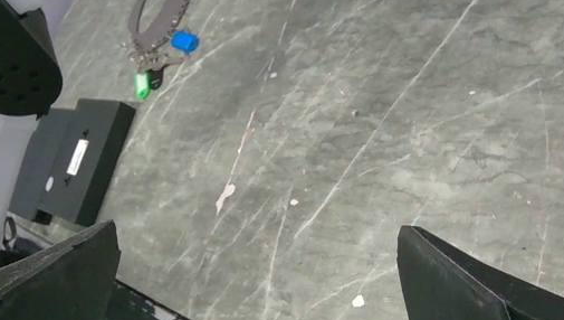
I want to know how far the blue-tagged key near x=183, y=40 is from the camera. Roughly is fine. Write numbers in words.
five hundred ninety-seven millimetres
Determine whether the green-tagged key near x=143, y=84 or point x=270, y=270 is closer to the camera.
point x=270, y=270
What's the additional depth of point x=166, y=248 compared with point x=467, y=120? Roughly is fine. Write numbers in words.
one hundred thirty-four millimetres
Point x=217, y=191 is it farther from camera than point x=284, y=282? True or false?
true
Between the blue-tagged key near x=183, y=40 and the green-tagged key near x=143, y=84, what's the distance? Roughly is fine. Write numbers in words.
seventy-eight millimetres
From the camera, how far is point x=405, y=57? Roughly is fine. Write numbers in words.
four hundred nineteen millimetres
